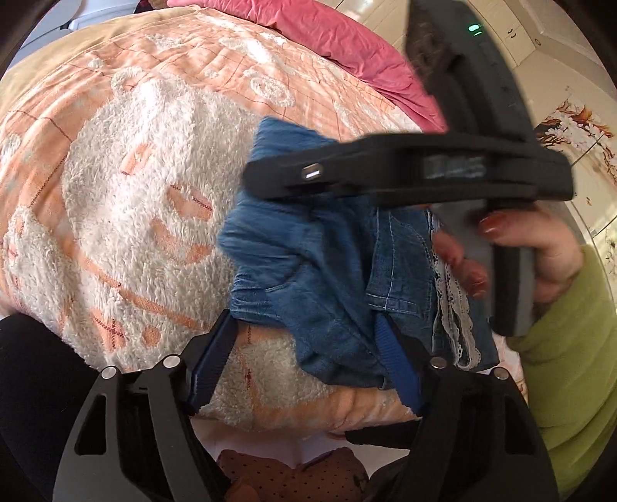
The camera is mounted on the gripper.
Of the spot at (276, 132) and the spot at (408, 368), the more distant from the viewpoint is the spot at (276, 132).
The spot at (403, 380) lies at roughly 3 in from the camera.
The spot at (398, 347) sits 3 in from the camera.
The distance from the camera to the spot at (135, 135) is 4 in.
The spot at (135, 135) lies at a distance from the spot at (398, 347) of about 7 in.
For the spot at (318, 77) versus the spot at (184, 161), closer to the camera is the spot at (184, 161).
